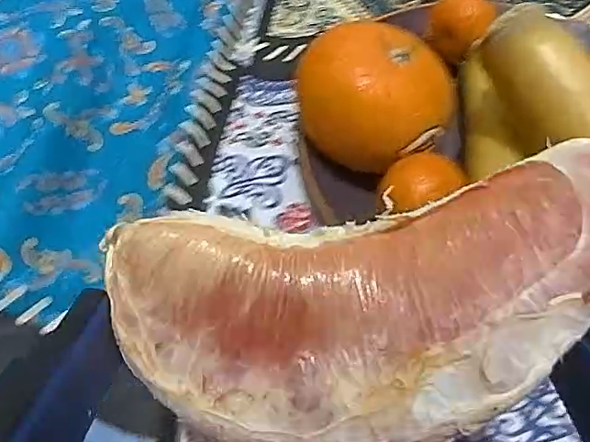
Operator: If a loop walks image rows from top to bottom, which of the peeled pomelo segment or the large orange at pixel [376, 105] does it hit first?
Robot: the large orange
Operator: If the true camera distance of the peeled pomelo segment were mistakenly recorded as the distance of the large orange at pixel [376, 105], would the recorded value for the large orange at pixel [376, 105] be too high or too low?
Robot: too low
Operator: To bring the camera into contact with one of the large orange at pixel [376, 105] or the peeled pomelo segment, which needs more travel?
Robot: the large orange
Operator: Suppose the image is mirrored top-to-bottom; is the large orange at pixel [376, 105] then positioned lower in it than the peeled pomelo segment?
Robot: yes
